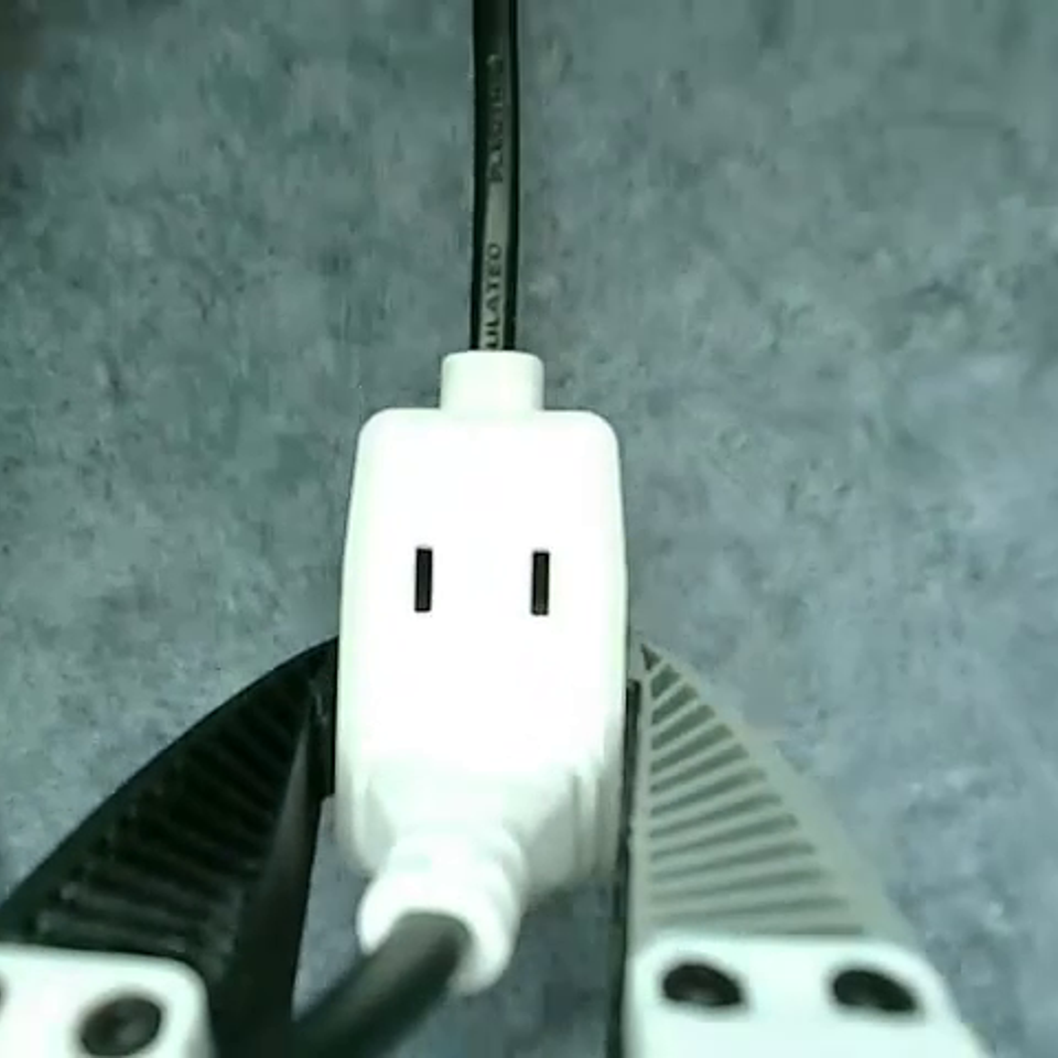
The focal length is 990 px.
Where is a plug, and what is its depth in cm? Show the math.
Location: (483, 611)
Edges: (471, 991), (491, 354)
Apparent span = √((491 - 471)² + (991 - 354)²) = 637 px
True span ≈ 6.7 cm
Depth = focal length × true span / apparent span = 990 × 6.7 / 637 = 10.4 cm
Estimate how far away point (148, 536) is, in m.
0.14
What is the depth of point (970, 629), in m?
0.13
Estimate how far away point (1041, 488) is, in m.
0.13
